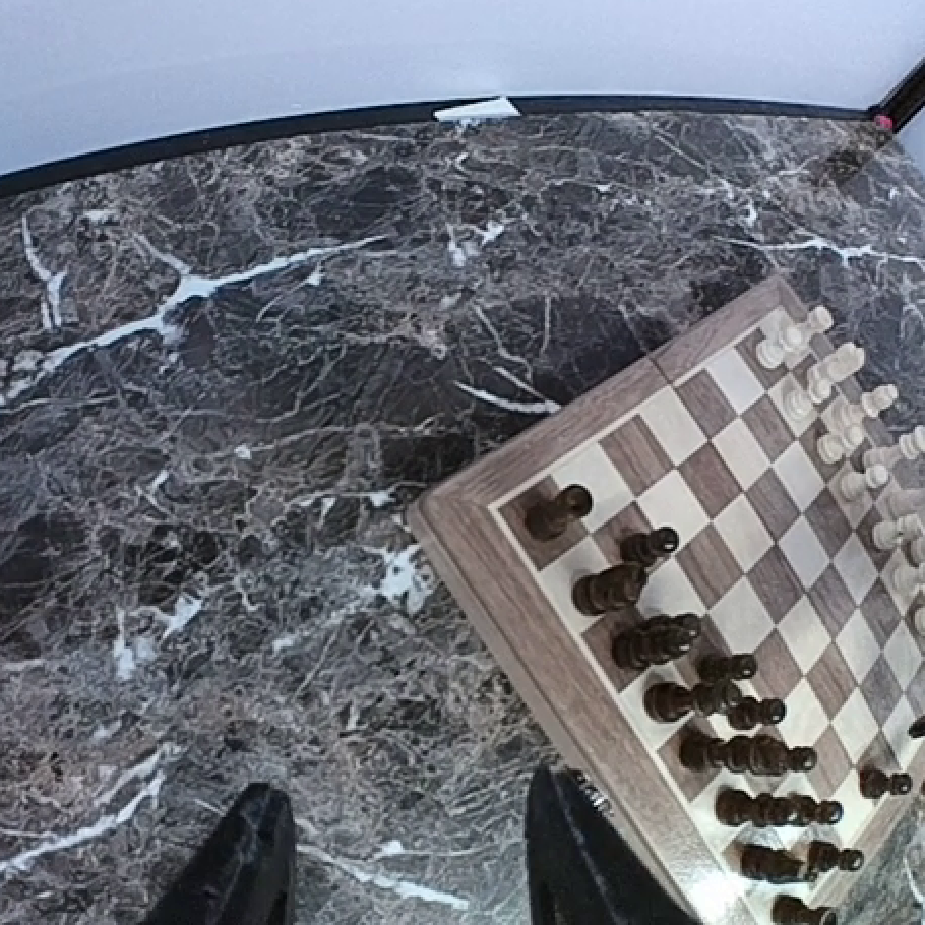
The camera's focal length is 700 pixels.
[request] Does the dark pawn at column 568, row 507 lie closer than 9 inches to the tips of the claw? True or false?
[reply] true
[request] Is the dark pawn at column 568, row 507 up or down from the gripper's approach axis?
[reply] Move down.
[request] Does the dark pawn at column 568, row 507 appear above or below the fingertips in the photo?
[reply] The dark pawn at column 568, row 507 appears above the fingertips in the photo.
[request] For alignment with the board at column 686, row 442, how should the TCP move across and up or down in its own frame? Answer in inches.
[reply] The gripper should go 5.3 inches right and 1.6 inches down.
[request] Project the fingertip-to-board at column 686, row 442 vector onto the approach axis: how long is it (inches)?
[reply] 8.8 inches in the pointing direction.
